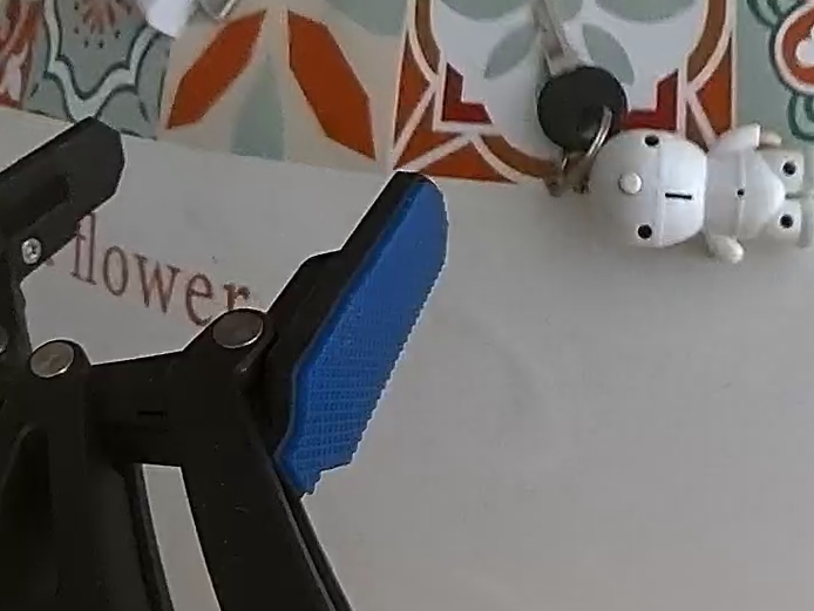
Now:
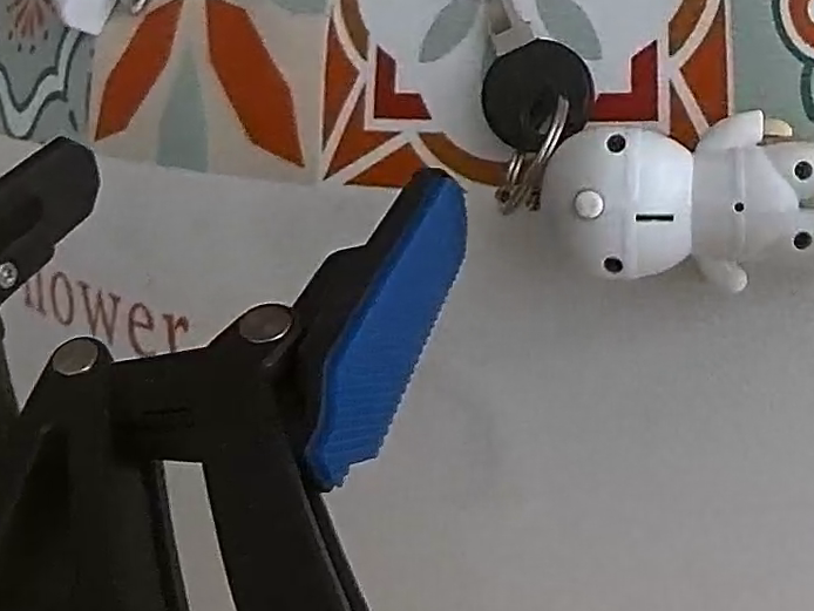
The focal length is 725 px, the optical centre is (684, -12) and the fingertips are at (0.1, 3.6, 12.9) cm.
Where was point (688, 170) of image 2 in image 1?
[702, 165]
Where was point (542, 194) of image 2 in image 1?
[590, 178]
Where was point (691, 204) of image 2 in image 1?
[705, 190]
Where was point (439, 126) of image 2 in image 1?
[498, 129]
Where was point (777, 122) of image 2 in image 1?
[770, 134]
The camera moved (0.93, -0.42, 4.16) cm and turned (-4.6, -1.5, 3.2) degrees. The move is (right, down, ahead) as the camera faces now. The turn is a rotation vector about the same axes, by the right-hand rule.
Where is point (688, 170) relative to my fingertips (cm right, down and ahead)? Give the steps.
In image 1: (702, 165)
Lens distortion: small
Without the rotation = (702, 165) rotated by (4.6, 1.5, -3.2) degrees = (729, 103)
Parallax in y = 103 − 170 = -67 px
Pixels from centre = 103 − (-12) = 115 px
Depth = (focal length × move down − pixels from centre × move ahead) ÷ parallax = (725 × (-0.42) − 115 × 4.16) ÷ (-67) = (-304.5 − 478.4) ÷ (-67) = -782.9 ÷ (-67) = 11.7 cm
Right of the camera = (x − centre x) × depth ÷ focal length = (688 − 684) × 11.7 ÷ 725 = 0.1 cm
Down from the camera = (y − centre y) × depth ÷ focal length = (170 − (-12)) × 11.7 ÷ 725 = 2.9 cm
From the fingertips = (right, down, depth) − fingertips = (0.1, 2.9, 11.7) − (0.1, 3.6, 12.9) = (0.0, -0.7, -1.2) cm
Between the fingers? yes
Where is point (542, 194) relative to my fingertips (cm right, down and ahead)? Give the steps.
In image 1: (590, 178)
Lens distortion: small
Without the rotation = (590, 178) rotated by (4.6, 1.5, -3.2) degrees = (620, 121)
Parallax in x = 620 − 542 = 78 px
Pixels from centre = 620 − 684 = -64 px
Depth = (focal length × move right − pixels from centre × move ahead) ÷ parallax = (725 × 0.93 − (-64) × 4.16) ÷ 78 = (674.25 − (-266.24)) ÷ 78 = 940.49 ÷ 78 = 12.1 cm
Right of the camera ≈ -2.5 cm
Down from the camera ≈ 3.6 cm
From the fingertips = (right, down, depth) − fingertips = (-2.5, 3.6, 12.1) − (0.1, 3.6, 12.9) = (-2.6, 0.0, -0.8) cm
Between the fingers? maybe
